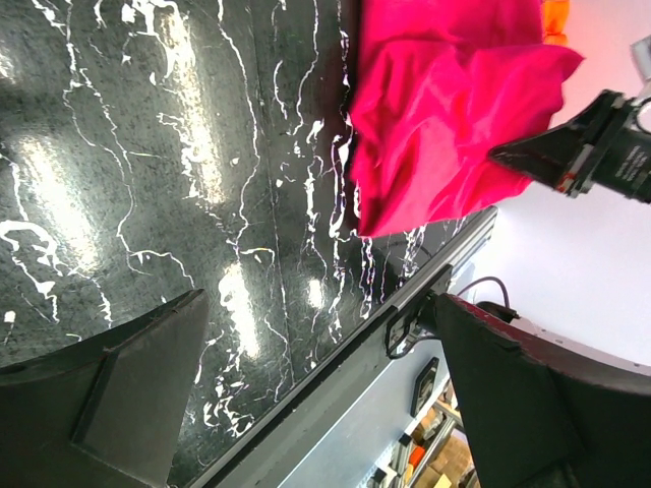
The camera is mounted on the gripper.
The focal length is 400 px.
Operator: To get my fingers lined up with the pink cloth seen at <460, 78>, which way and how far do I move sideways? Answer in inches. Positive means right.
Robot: 4.5
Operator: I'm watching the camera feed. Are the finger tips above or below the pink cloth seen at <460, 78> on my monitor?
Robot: below
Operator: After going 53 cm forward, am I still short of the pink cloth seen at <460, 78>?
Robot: no
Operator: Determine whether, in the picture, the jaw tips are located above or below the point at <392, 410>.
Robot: above
